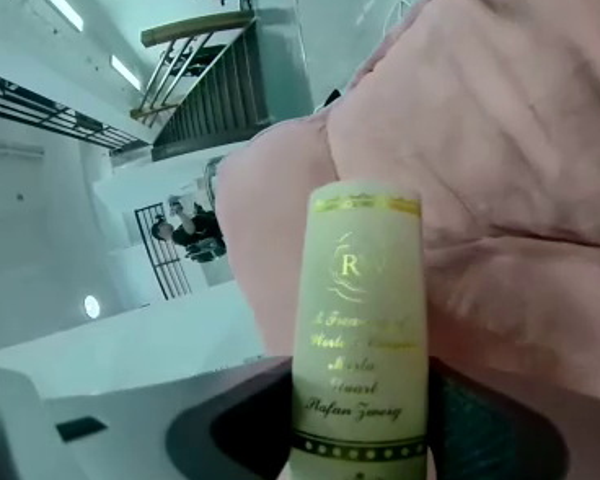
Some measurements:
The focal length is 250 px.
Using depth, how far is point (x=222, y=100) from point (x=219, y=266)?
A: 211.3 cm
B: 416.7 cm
B
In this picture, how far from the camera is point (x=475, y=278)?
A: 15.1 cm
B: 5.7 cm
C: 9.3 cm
A
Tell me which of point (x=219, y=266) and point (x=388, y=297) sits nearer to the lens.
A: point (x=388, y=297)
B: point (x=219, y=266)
A
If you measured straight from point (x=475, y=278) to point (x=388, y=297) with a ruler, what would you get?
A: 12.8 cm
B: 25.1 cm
A
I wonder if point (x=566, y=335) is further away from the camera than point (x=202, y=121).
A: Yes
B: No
B
